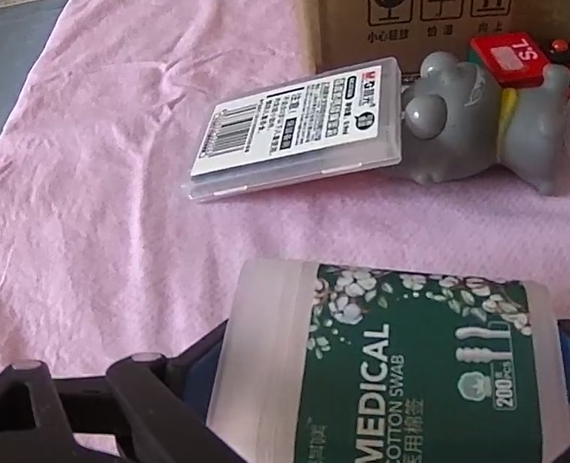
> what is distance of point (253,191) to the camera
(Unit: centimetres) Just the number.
21.0
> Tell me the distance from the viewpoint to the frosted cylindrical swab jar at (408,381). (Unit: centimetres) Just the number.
11.4
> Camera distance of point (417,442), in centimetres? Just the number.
10.5
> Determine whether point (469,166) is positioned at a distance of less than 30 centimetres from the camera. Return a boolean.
True
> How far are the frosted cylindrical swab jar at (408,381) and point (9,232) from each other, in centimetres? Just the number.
18.6
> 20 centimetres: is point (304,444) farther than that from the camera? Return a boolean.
False
